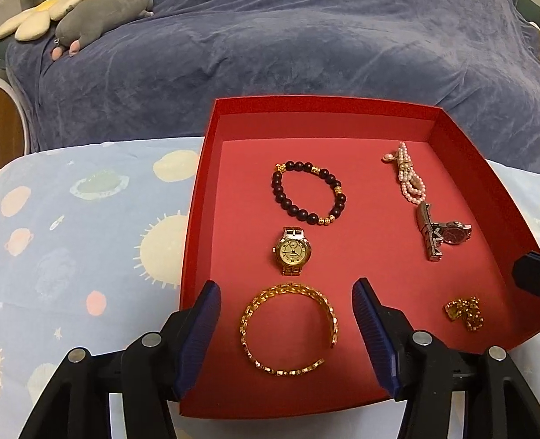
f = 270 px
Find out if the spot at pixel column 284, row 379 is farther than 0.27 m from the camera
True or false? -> False.
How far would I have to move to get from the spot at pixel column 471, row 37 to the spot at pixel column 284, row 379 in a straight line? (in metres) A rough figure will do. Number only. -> 1.22
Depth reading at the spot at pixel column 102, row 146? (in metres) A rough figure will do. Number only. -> 0.28
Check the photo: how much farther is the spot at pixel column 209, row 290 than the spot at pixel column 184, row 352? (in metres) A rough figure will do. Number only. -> 0.04
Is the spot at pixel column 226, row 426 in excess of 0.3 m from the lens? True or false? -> False.
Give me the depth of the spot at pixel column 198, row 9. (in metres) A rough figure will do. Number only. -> 0.77
